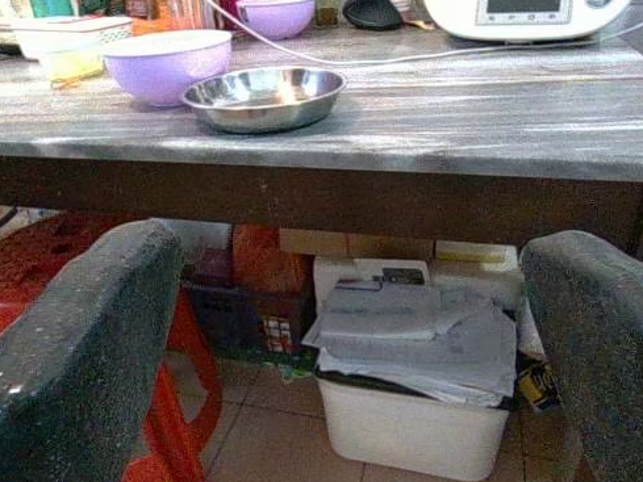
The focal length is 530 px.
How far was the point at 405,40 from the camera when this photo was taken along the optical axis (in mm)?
808

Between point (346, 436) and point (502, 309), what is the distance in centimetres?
35.9

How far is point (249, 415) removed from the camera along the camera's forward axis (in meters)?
1.100

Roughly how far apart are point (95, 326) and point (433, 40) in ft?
2.680

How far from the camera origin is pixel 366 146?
0.422 m

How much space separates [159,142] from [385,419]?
0.636 m

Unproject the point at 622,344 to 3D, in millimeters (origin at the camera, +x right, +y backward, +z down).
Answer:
(41, -73, 14)

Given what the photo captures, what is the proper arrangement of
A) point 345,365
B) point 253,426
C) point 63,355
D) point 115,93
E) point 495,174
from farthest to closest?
1. point 253,426
2. point 345,365
3. point 115,93
4. point 495,174
5. point 63,355

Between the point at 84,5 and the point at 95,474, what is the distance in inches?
43.15

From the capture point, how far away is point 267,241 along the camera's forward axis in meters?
1.103

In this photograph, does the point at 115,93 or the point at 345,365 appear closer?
the point at 115,93

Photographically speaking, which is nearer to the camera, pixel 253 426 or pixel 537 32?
pixel 537 32

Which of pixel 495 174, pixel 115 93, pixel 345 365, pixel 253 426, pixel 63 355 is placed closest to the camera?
pixel 63 355

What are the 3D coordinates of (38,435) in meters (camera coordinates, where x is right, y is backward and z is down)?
(-0.030, -0.057, 0.021)

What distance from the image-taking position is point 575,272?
86 mm

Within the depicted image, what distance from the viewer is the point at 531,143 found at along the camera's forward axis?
405 millimetres

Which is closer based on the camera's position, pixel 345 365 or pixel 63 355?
pixel 63 355

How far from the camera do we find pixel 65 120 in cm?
54.7

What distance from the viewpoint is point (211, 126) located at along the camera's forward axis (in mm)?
474

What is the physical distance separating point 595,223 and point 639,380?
0.398 m

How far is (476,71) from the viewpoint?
611mm

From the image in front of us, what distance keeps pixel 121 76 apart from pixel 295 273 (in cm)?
65.0

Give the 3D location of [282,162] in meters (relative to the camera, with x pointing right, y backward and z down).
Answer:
(-0.032, -0.438, -0.066)
